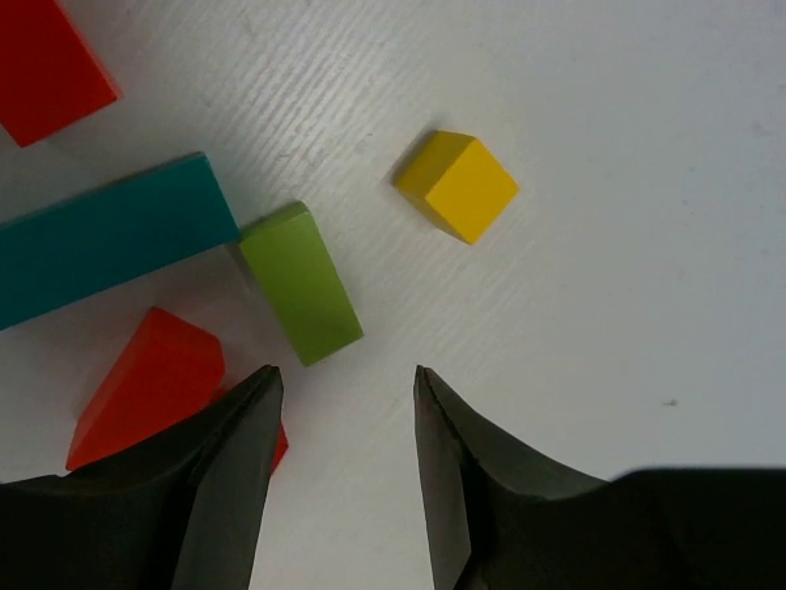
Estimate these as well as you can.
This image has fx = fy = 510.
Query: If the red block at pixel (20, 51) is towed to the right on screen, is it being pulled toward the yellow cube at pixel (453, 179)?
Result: Yes
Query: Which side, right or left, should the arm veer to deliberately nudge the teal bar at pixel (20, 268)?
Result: Left
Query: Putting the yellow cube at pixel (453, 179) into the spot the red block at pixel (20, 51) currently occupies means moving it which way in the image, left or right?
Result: Left
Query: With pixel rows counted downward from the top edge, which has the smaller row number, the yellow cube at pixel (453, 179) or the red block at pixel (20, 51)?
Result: The red block
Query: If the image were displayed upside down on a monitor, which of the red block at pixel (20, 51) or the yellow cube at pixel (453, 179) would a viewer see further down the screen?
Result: The red block
